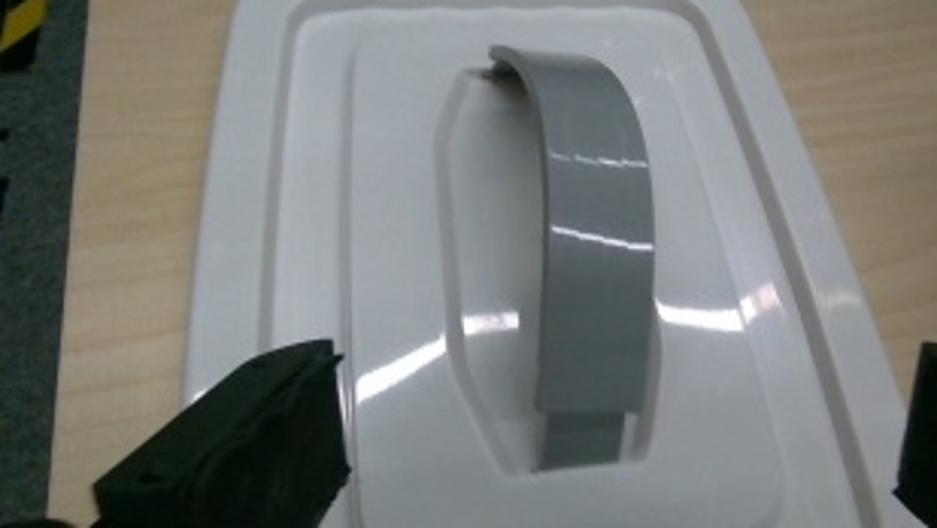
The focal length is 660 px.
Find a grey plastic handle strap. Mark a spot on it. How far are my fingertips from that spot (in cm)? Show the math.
Where the fingertips would meet: pixel (620, 384), depth ~ 11.4 cm
Grey plastic handle strap: pixel (598, 268), depth ~ 13.6 cm
Ahead = object depth - fingertip depth = 13.6 - 11.4 = 2.2 cm
Right of the fingertips ~ -0.2 cm
Down from the fingertips ~ -2.2 cm
Total distance = sqrt(ahead**2 + right**2 + down**2) = sqrt(2.2**2 + (-0.2)**2 + (-2.2)**2) = 3.1 cm
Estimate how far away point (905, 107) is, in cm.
22.7
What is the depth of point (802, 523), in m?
0.152
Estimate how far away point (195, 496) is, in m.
0.061
